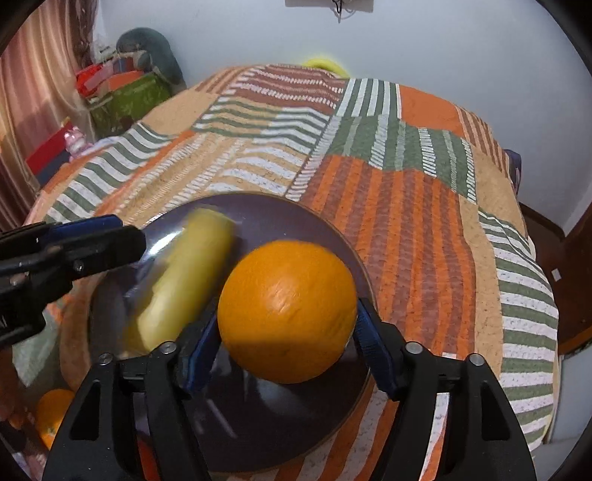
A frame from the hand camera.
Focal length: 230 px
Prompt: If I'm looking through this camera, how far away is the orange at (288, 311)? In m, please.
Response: about 0.077 meters

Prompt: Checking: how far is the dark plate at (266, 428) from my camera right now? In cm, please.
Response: about 9.4 centimeters

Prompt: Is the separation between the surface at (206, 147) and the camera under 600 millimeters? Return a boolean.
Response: true

